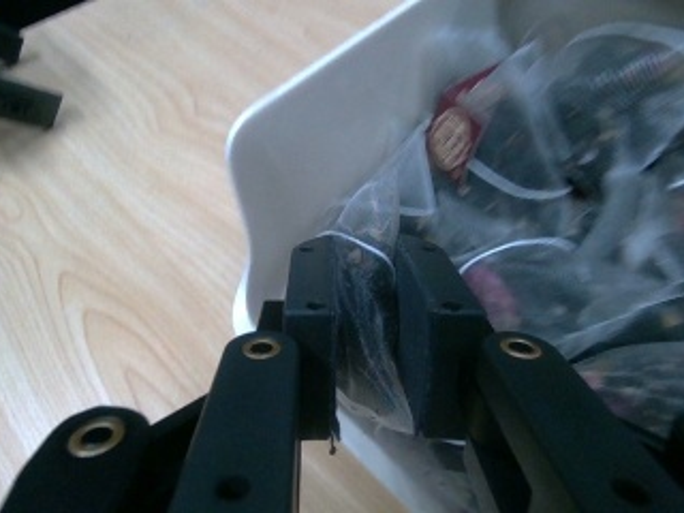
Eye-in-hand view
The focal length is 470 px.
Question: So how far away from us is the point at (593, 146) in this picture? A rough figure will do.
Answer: 13 centimeters

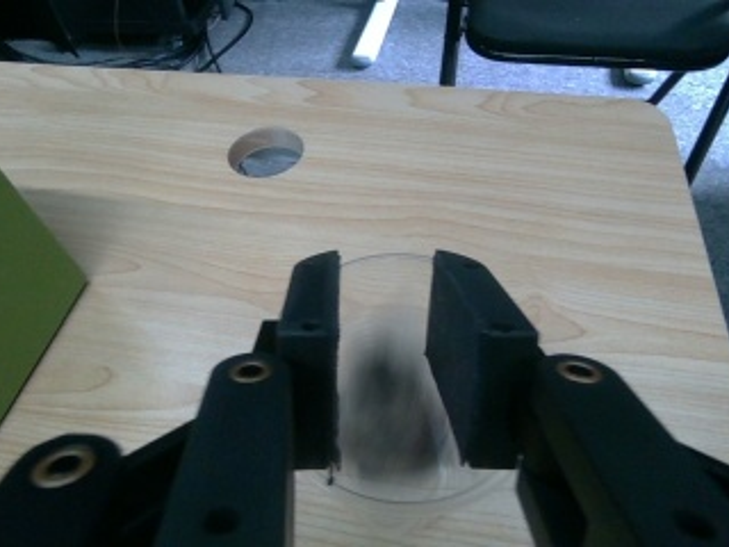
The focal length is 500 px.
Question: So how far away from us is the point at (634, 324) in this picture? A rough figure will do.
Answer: 23 centimeters

